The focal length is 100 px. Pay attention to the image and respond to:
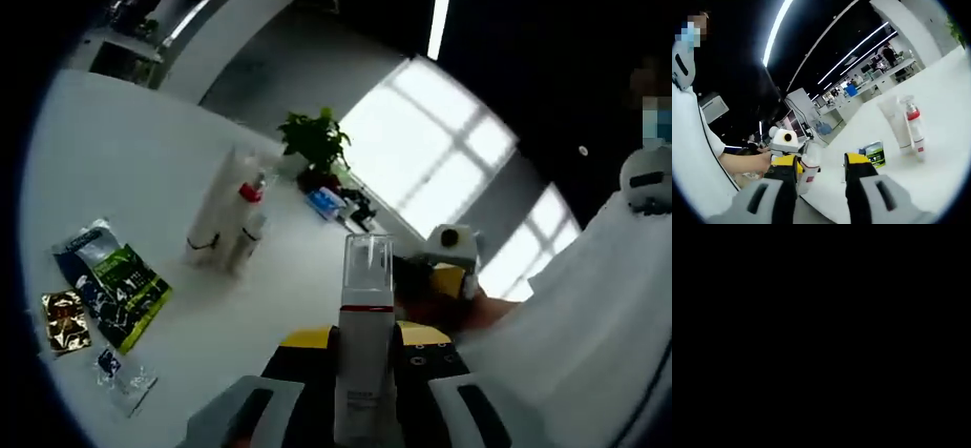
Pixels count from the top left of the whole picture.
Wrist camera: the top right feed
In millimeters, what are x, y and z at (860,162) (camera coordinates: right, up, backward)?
(37, -48, -83)

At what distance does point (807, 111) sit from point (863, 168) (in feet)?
15.28

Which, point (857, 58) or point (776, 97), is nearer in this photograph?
point (776, 97)

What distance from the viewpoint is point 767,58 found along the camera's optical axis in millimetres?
1727

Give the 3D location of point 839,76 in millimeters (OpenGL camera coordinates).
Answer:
(1038, 2082, -5644)

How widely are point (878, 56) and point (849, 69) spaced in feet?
6.59

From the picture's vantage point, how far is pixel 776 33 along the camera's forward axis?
4.099ft

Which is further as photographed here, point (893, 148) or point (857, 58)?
point (857, 58)

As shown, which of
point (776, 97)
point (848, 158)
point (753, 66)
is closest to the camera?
point (848, 158)

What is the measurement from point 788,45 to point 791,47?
154 mm

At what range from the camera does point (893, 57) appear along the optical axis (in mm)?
2621

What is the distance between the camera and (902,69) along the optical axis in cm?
208.8

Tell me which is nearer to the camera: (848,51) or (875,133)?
(875,133)

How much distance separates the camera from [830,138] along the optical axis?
322.4 cm

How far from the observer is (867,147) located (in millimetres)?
391

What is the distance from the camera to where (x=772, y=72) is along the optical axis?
280.7 centimetres

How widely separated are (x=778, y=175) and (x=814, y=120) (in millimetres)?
4379

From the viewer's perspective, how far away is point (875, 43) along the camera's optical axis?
3969 mm

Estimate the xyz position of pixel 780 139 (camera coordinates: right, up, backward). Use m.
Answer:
(-0.110, -0.074, -0.251)

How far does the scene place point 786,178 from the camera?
64 millimetres

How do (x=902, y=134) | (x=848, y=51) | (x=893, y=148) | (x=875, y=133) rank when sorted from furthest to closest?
(x=848, y=51) > (x=875, y=133) > (x=893, y=148) > (x=902, y=134)

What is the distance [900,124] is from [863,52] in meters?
5.83

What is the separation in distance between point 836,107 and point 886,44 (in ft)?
15.29
